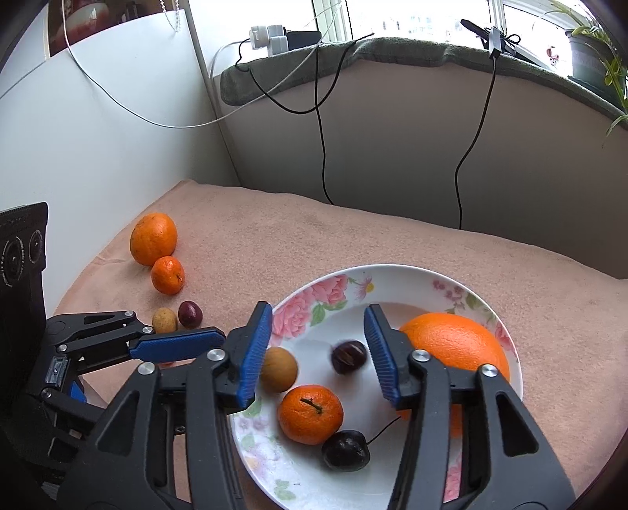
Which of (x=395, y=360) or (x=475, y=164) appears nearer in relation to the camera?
(x=395, y=360)

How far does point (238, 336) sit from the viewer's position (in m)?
0.087

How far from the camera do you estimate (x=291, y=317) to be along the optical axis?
0.525ft

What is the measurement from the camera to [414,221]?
0.248m

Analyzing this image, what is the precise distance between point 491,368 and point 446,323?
0.039m

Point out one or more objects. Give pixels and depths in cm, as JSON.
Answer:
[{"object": "plate", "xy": [393, 269], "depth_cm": 16.7}, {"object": "longan", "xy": [279, 369], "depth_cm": 11.9}, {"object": "mandarin", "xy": [310, 414], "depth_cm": 10.4}, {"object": "blurred dark cherry", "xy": [348, 357], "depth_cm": 13.6}]

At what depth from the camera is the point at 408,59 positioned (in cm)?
22.8

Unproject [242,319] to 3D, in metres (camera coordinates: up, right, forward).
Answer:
(-0.062, -0.063, 0.193)

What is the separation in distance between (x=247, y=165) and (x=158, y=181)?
0.210 m

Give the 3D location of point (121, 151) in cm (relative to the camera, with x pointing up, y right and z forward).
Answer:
(17.0, -34.4, 29.8)

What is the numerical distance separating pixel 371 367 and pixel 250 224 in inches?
8.23

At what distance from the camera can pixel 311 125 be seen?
36.7 centimetres

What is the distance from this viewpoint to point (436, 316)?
10.9 cm

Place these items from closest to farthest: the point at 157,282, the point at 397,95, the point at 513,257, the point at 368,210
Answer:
the point at 513,257
the point at 157,282
the point at 397,95
the point at 368,210

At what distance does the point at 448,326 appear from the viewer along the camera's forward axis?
9.7cm

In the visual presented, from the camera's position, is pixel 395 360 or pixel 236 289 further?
pixel 236 289

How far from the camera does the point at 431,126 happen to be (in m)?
0.275

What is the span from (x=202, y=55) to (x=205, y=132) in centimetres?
18.6
